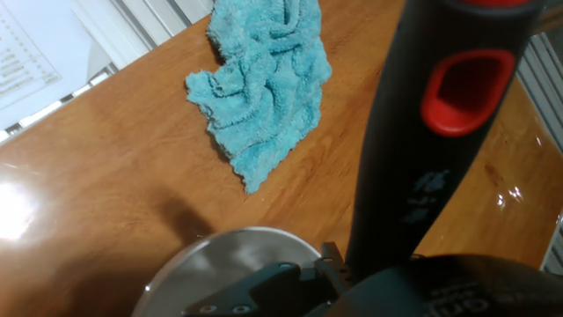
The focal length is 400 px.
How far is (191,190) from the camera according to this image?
370mm

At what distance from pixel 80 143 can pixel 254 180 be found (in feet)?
0.518

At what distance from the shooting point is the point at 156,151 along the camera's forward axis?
1.179ft

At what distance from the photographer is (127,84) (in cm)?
35.5

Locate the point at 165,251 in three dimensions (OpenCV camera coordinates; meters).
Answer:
(-0.106, 0.080, 0.350)

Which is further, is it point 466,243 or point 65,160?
point 466,243

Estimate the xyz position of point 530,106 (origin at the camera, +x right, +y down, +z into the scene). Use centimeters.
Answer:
(43.9, -9.6, 72.2)

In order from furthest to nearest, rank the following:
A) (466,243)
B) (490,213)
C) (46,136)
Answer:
(490,213) → (466,243) → (46,136)

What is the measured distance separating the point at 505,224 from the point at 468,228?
0.094 m

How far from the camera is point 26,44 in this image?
1.048 ft

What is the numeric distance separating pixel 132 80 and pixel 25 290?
0.615ft

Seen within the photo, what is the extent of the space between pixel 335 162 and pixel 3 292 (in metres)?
0.331

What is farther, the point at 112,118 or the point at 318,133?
the point at 318,133

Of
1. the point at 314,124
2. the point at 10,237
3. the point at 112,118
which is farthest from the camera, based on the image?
the point at 314,124

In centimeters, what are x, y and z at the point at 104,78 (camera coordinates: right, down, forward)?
(-15.9, -7.1, 34.8)

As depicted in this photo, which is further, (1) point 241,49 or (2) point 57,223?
(1) point 241,49

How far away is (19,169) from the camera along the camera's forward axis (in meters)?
0.304

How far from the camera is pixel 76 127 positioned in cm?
32.8

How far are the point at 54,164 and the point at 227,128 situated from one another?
145 mm

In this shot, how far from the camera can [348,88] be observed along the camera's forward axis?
49.6cm

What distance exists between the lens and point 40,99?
0.318 m

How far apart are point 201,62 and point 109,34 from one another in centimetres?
8.4

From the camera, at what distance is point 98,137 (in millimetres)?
336
